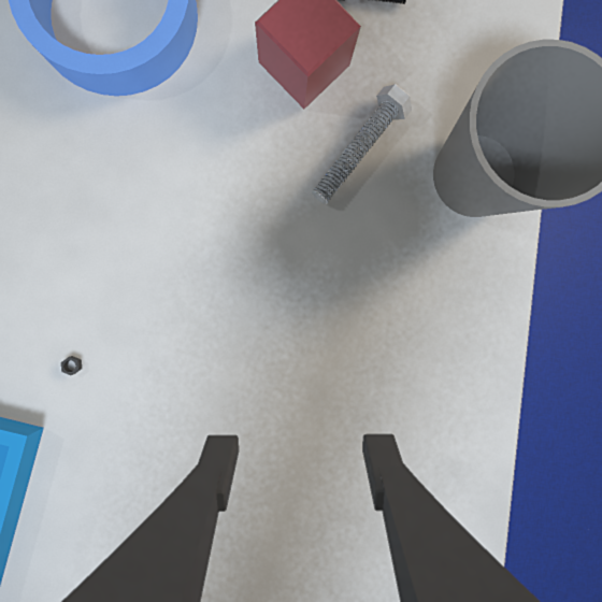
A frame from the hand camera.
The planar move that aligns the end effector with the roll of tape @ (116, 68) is 10.0 cm to the left and 13.8 cm up.
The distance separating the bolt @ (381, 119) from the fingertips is 19.0 cm.
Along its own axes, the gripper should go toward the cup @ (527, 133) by 12.8 cm to the right and 10.5 cm up.
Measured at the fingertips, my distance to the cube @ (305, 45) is 19.5 cm.
